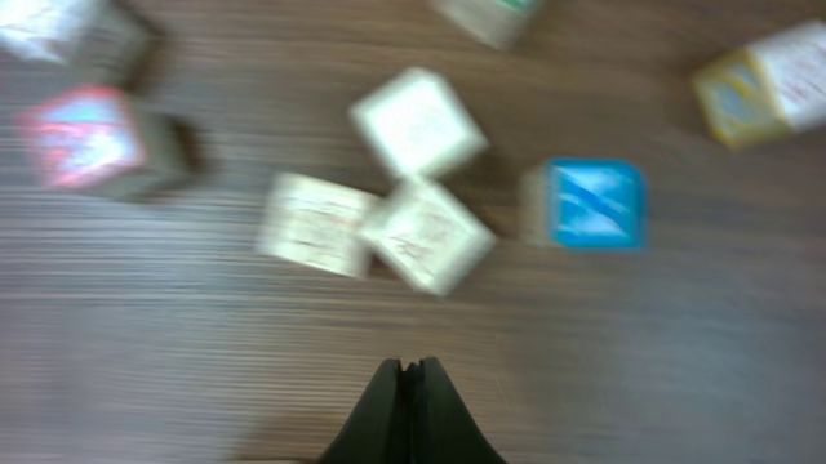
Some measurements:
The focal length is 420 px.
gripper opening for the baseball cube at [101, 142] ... 6 centimeters.
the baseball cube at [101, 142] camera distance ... 15 centimeters.
